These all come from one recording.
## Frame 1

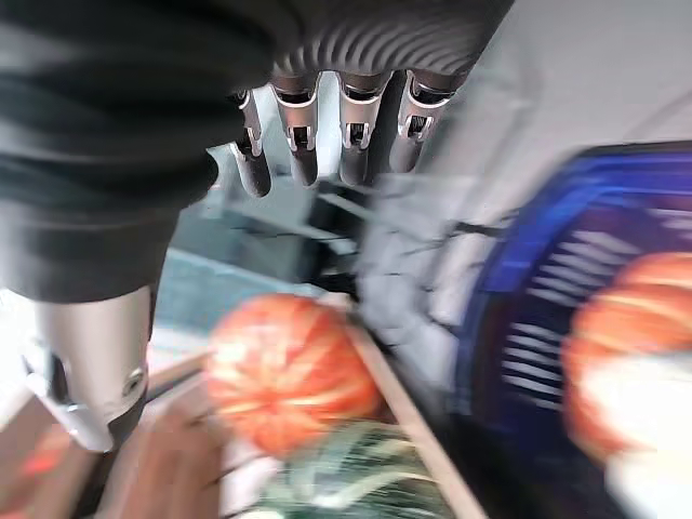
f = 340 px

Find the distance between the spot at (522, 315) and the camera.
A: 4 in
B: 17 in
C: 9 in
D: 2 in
B
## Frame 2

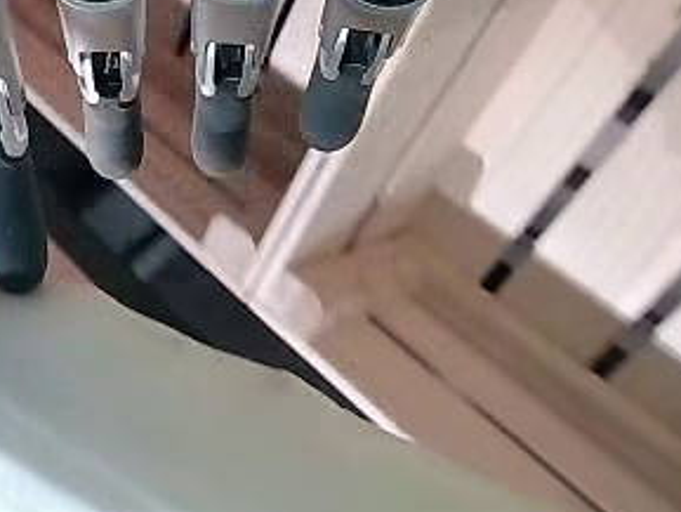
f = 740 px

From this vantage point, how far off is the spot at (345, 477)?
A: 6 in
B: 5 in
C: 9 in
B
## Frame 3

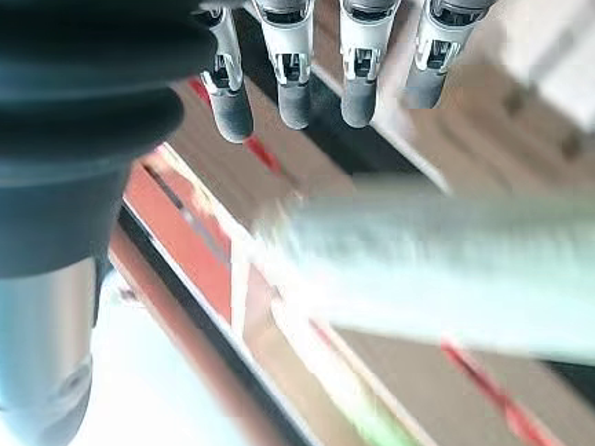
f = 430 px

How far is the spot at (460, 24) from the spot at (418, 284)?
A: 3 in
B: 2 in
A
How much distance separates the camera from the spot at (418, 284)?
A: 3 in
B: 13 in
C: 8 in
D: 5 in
D
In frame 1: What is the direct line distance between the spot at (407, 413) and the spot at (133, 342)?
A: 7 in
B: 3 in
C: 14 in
C
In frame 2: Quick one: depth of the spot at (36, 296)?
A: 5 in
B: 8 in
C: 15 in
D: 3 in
A
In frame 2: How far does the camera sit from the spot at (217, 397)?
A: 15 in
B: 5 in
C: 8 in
B
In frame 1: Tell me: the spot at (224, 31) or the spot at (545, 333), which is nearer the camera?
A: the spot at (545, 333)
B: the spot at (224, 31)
B
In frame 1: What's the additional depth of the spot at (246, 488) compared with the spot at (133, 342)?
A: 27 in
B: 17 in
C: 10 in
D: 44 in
B
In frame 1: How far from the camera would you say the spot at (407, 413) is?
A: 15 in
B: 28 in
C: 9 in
A
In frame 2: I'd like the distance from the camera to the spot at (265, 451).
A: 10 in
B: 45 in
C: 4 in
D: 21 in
C
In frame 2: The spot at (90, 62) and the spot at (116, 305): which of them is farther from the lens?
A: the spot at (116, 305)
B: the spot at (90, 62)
B
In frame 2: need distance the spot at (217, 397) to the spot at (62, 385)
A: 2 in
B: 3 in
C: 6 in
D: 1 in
D
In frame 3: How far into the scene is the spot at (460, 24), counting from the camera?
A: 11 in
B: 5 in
B
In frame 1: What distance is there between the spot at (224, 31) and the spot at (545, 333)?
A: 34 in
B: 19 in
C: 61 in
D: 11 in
B
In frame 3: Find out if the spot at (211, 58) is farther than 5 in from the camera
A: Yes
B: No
B
